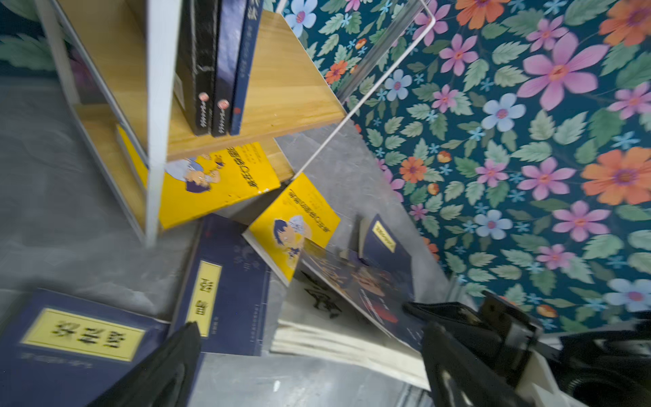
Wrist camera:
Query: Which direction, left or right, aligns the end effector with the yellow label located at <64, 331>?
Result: From what I can see, left.
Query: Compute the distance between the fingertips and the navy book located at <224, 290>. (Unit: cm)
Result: 28.3 cm away.
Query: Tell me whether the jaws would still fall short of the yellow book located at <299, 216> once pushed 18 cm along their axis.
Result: yes
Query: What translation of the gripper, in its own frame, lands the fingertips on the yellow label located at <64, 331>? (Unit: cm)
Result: Shift 25.3 cm to the left, 12.4 cm down and 9.6 cm forward.
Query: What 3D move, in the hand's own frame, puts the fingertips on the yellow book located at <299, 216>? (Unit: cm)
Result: The hand-frame displacement from the fingertips to the yellow book located at <299, 216> is 2.2 cm to the left, 14.1 cm down and 34.9 cm forward.
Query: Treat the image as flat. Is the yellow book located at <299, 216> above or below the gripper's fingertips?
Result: The yellow book located at <299, 216> appears above the gripper's fingertips in the image.
